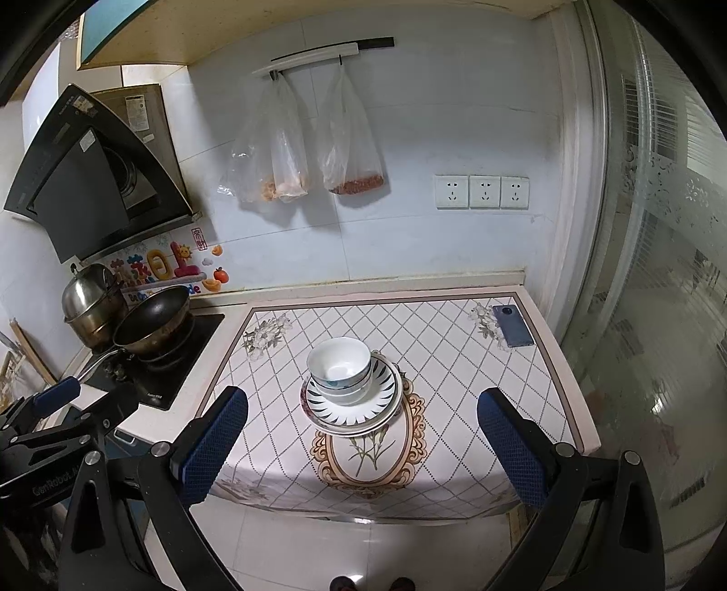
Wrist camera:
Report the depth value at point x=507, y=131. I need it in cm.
I'd say 51.2 cm.
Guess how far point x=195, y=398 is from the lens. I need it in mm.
592 mm or so.
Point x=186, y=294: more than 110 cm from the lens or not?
No.
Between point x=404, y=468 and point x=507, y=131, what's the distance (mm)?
About 762 mm apart.
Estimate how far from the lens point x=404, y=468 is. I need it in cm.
Around 41.8 cm.
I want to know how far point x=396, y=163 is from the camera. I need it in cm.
Somewhere near 60.6 cm.
